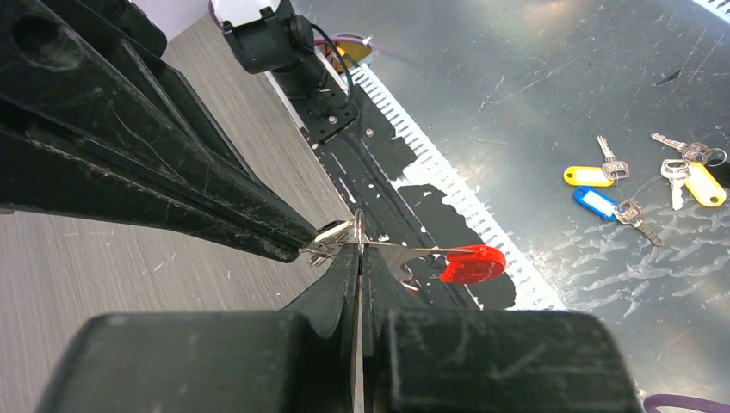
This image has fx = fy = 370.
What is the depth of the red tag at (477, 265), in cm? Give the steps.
Real size ≈ 2.7 cm
Endpoints: (448, 265), (505, 265)
Size in the image = 505 - 448 = 57 px
Depth = focal length · real size / size in the image = 370 · 2.7 / 57 = 17.5 cm
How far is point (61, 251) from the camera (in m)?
0.566
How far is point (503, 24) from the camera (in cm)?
48.0
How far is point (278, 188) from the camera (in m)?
0.495
